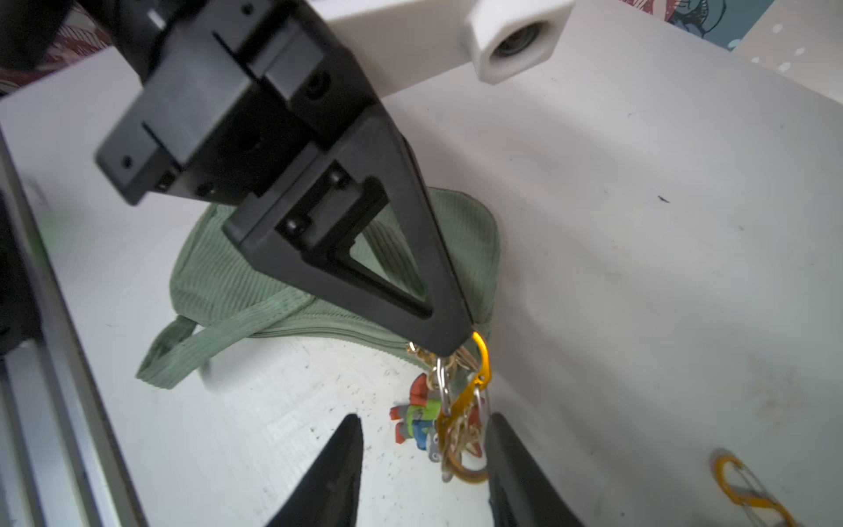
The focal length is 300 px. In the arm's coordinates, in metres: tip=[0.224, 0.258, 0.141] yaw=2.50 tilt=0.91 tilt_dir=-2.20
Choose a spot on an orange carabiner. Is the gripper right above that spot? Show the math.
Orange carabiner: at (478, 378)
Spot straight below the gripper: (425, 420)
Error right in the picture ≈ 0.022 m
Error up in the picture ≈ 0.016 m
Picture right, in the arm's axes = (cos(yaw), sin(yaw)) = (cos(2.50), sin(2.50)) = (-0.801, 0.598)
Picture up, in the arm's axes = (-sin(yaw), cos(yaw)) = (-0.598, -0.801)
Move = error right * picture right + error up * picture up = 0.022 * (-0.801, 0.598) + 0.016 * (-0.598, -0.801) = (-0.027, 0.000) m
New position = tip + move = (0.224, 0.258) + (-0.027, 0.000) = (0.197, 0.258) m
Distance to move = sqrt((-0.027)^2 + 0.000^2) = 0.027 m
Lined up (within 0.02 m)? 0.027 >= 0.02, so no
